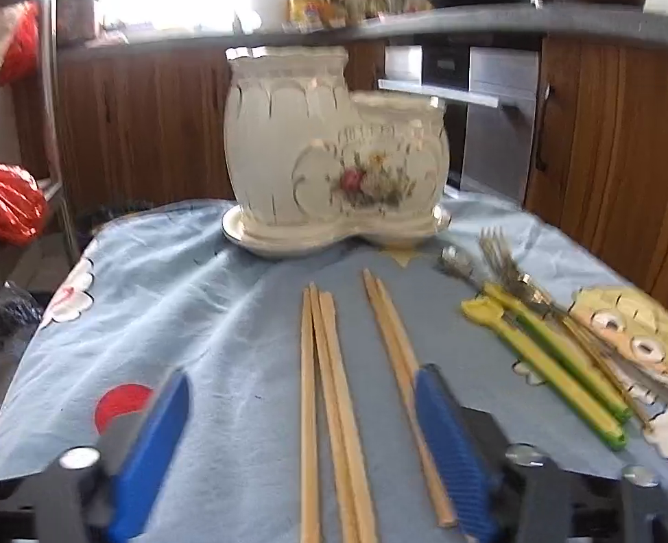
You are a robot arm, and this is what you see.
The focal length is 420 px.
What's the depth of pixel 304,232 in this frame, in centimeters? 29.7 centimeters
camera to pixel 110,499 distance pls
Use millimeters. 59 millimeters
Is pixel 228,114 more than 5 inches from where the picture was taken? Yes
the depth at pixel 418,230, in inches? 12.7 inches
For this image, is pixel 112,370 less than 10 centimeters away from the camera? No
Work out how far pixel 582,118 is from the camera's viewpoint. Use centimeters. 55.9 centimeters
